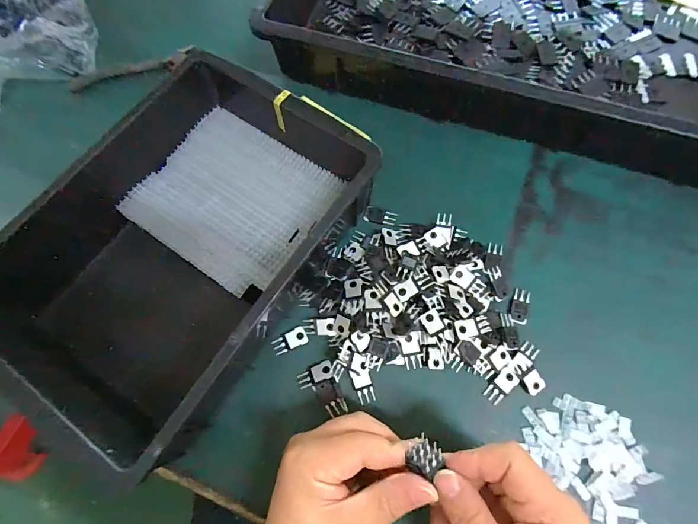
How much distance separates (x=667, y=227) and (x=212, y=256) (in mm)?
427

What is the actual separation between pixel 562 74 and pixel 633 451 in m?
0.367

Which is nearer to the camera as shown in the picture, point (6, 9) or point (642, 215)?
point (642, 215)

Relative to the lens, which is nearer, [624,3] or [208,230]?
[208,230]

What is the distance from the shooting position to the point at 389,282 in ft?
1.028

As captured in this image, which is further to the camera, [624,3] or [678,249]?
[624,3]

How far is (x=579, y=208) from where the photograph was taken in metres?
0.369

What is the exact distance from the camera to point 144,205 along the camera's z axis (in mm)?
334

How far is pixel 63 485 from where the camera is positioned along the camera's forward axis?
0.951 m

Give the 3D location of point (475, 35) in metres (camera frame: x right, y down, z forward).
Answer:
(0.145, -0.260, 0.423)

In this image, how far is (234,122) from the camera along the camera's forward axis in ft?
1.202

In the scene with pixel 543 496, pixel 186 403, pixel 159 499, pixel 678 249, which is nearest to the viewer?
pixel 543 496

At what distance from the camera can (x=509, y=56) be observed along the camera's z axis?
0.407 m

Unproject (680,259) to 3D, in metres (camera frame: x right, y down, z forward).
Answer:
(0.309, -0.002, 0.343)

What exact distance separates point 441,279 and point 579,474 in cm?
18.1

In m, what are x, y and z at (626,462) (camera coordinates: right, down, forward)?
(0.216, 0.156, 0.287)

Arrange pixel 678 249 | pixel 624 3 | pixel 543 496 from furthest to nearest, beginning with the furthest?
pixel 624 3, pixel 678 249, pixel 543 496

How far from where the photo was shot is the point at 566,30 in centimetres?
42.0

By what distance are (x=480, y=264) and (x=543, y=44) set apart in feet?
0.898

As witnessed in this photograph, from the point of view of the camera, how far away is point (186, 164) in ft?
1.181

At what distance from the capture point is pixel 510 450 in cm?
21.6

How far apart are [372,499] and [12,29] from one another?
0.614 meters

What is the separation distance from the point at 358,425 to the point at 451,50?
15.85 inches
